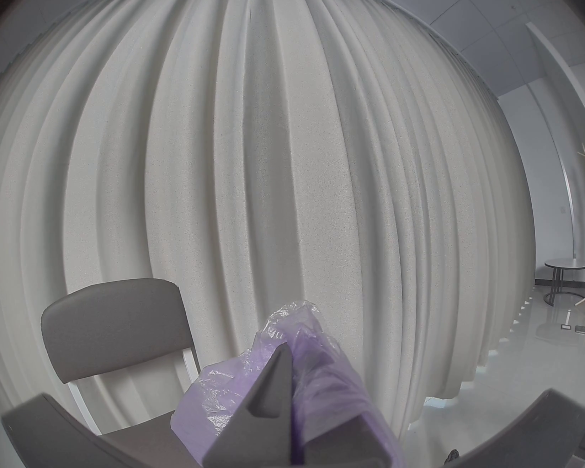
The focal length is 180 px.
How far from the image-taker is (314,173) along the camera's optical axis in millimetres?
417

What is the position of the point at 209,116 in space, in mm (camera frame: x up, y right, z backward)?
(311, -215, -414)

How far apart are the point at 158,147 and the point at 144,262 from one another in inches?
12.13

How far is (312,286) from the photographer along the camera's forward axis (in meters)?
0.414

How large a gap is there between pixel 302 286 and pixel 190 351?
36.1cm

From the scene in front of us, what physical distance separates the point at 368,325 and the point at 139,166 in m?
0.760

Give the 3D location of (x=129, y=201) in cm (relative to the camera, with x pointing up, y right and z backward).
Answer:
(9.4, -42.4, -38.1)

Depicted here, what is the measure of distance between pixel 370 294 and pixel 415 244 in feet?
0.579

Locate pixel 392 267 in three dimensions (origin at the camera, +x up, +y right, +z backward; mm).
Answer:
(-79, 246, -412)

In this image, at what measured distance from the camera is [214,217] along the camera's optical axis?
0.405m

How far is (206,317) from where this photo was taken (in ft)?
1.181

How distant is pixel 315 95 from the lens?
421mm

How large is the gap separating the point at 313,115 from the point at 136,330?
685 mm

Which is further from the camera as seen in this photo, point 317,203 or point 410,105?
point 410,105

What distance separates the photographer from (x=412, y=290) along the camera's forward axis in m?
0.418

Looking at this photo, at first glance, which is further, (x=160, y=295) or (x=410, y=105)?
(x=410, y=105)

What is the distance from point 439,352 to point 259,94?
3.756ft

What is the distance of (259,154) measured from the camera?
35.4 centimetres

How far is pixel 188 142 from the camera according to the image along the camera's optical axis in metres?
0.372

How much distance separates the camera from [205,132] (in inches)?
15.79

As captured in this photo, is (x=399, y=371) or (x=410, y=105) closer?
(x=399, y=371)
